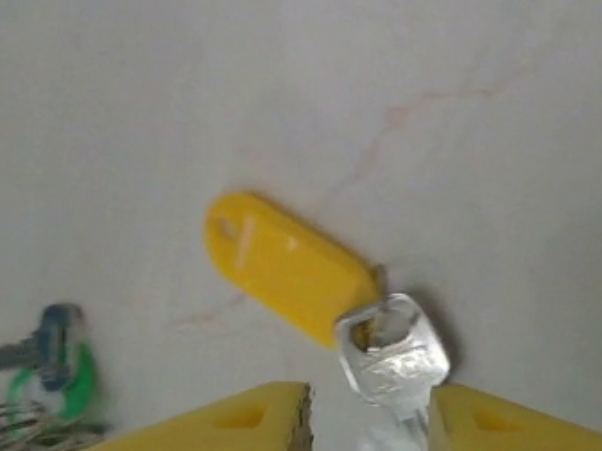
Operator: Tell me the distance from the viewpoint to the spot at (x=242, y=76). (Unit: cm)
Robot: ~15.8 centimeters.
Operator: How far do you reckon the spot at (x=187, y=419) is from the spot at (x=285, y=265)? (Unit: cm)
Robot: ~7.2 centimeters.
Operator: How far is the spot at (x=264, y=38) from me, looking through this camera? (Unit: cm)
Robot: ~15.2 centimeters.
